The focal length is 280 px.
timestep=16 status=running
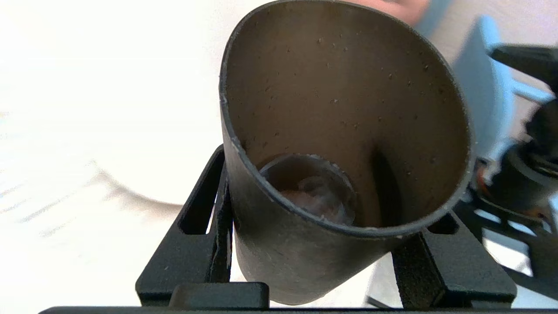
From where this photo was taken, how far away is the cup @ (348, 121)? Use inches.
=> 4.1 inches
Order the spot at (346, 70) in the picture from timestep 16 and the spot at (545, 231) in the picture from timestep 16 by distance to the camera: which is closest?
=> the spot at (346, 70) in the picture from timestep 16
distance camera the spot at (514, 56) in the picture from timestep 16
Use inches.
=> 12.2 inches
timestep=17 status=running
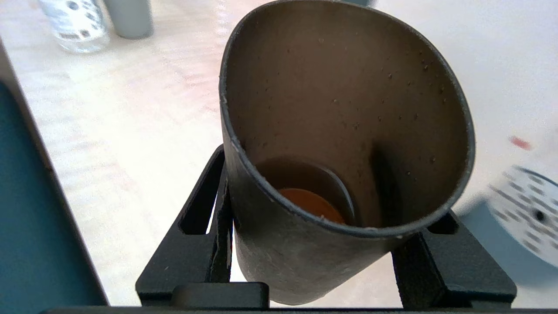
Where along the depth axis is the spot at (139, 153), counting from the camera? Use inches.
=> 13.5 inches
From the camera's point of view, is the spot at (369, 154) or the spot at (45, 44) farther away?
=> the spot at (45, 44)
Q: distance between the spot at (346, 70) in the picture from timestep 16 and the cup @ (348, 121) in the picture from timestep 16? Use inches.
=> 0.8 inches
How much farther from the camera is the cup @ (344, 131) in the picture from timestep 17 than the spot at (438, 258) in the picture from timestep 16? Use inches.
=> 1.7 inches
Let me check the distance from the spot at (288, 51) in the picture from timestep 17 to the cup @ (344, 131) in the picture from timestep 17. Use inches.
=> 1.4 inches
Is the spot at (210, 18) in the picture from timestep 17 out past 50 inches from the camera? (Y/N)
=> N
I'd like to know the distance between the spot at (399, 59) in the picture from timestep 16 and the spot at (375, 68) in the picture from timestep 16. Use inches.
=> 0.3 inches
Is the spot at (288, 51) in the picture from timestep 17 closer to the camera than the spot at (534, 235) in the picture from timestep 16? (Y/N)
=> Y
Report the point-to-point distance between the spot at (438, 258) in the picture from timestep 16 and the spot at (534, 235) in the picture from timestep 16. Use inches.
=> 19.1 inches
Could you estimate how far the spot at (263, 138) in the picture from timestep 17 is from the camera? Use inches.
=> 4.3 inches
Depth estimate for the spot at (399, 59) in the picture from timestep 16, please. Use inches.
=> 3.2 inches
